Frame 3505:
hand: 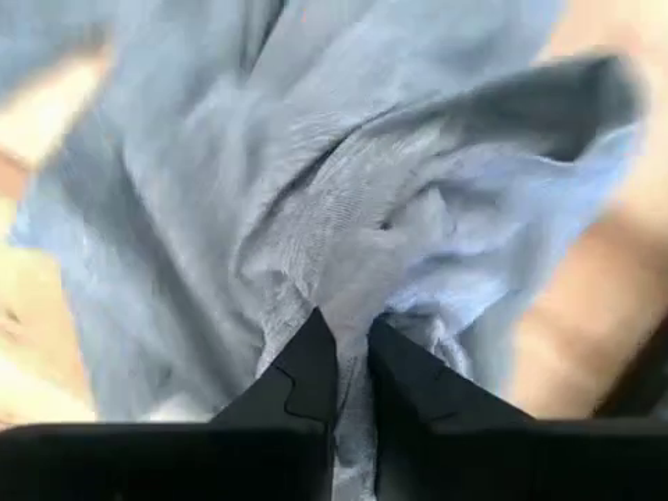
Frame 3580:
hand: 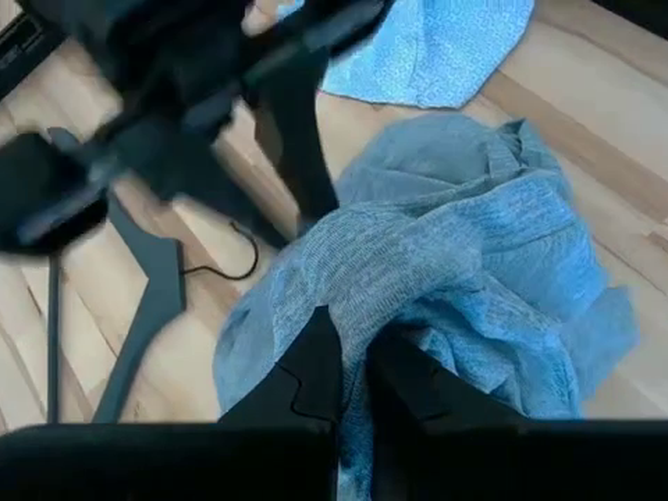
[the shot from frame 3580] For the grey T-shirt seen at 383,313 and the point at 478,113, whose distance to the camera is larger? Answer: The point at 478,113
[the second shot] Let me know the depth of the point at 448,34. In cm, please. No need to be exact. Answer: 41 centimeters
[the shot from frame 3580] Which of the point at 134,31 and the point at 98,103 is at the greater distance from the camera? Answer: The point at 98,103
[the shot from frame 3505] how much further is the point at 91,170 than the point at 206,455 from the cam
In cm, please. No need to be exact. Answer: 15 centimeters
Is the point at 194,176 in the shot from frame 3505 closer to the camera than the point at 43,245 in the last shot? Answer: Nope
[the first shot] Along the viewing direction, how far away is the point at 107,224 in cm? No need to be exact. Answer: 19 centimeters
